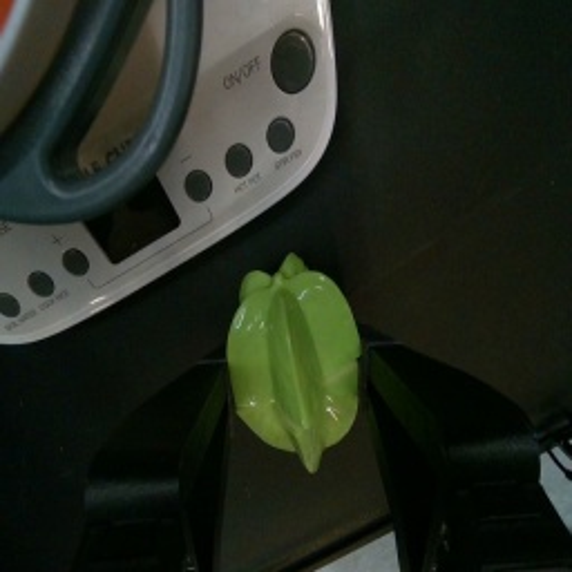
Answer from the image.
What distance separates point (137, 499) from the camera?
(A) 6.9 cm
(B) 13.1 cm
(C) 3.6 cm
(D) 1.9 cm
Answer: A
Please report the distance between the lens and point (141, 515).
(A) 2.7 cm
(B) 10.9 cm
(C) 4.3 cm
(D) 6.9 cm
Answer: D
Judging from the image, how far is point (137, 499) from point (503, 463)?
(A) 1.7 cm
(B) 2.7 cm
(C) 7.5 cm
(D) 4.5 cm
Answer: C
